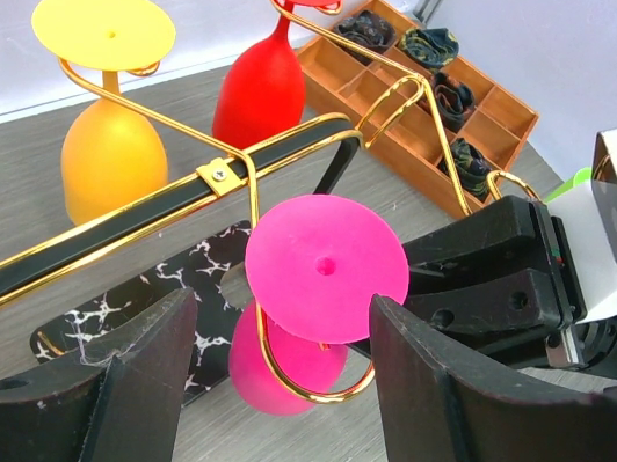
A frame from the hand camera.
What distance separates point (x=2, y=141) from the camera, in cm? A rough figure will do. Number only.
50

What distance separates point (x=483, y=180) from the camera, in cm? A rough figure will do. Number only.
61

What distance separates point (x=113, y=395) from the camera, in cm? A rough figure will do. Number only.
8

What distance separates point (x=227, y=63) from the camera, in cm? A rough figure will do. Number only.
67

